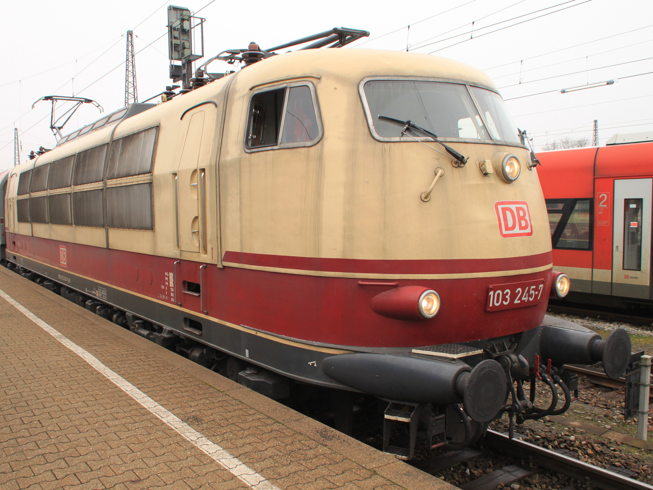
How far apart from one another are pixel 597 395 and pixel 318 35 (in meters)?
5.23

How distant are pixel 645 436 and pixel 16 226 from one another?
1498cm

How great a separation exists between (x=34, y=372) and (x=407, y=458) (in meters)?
4.12

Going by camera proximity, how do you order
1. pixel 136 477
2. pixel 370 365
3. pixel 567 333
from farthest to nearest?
pixel 567 333 > pixel 370 365 > pixel 136 477

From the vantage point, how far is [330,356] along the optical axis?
13.2ft

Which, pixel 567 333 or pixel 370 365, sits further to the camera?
pixel 567 333

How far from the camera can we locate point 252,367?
505cm

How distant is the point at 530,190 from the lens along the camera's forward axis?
4528 mm

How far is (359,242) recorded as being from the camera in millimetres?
3925

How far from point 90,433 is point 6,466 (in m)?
0.59

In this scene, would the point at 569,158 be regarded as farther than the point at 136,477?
Yes

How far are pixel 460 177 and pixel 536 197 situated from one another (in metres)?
0.98

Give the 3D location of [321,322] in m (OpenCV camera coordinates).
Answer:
(-0.04, 0.62, 4.07)

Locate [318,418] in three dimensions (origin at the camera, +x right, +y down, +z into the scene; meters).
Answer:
(-0.08, 1.71, 5.09)

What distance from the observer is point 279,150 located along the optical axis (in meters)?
4.28

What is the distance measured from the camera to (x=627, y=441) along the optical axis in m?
4.87

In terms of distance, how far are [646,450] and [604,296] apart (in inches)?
265

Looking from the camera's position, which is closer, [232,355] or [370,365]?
[370,365]

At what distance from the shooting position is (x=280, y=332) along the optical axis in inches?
171

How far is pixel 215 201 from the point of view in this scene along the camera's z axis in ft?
16.0

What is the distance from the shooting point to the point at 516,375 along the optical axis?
14.0 ft

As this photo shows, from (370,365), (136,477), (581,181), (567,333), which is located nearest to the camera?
(136,477)

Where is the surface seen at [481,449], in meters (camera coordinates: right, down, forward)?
(1.38, 1.82, 4.62)
